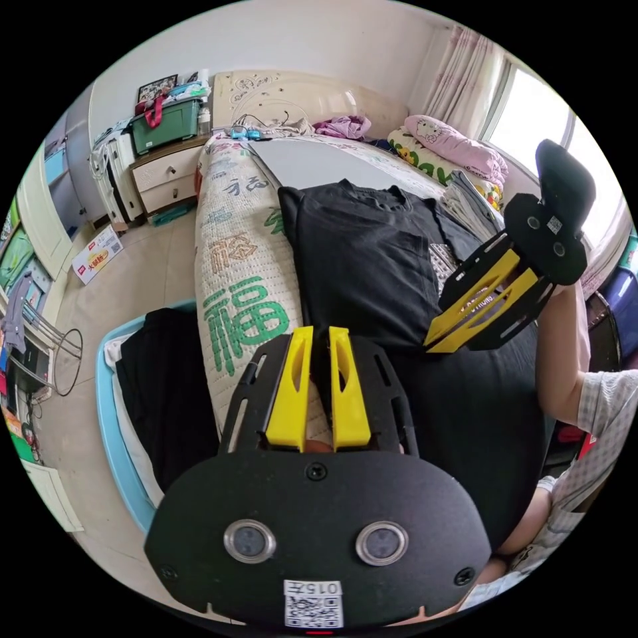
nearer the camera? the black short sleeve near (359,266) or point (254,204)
the black short sleeve near (359,266)
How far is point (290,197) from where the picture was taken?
10.1 in
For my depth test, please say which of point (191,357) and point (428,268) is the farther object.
point (191,357)
